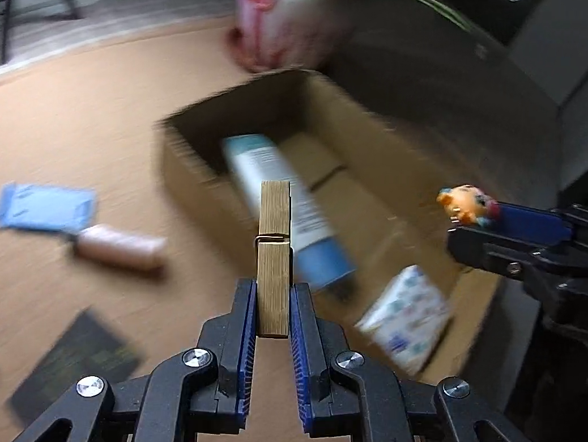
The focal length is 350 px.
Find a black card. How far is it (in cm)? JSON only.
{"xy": [76, 365], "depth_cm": 17.2}
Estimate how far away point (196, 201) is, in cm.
23.5
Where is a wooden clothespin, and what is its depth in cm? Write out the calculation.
Position in the image: (274, 249)
Edges: (257, 259), (291, 259)
Span in pixels = 291 − 257 = 34 px
Real span ≈ 1.2 cm
Distance = focal length × real span ÷ span in pixels = 350 × 1.2 ÷ 34 = 12.4 cm
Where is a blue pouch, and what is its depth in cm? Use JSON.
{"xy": [45, 209], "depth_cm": 22.1}
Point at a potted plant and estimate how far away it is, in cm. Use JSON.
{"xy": [294, 5], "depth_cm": 31.3}
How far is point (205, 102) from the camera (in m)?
0.251
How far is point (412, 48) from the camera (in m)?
0.668
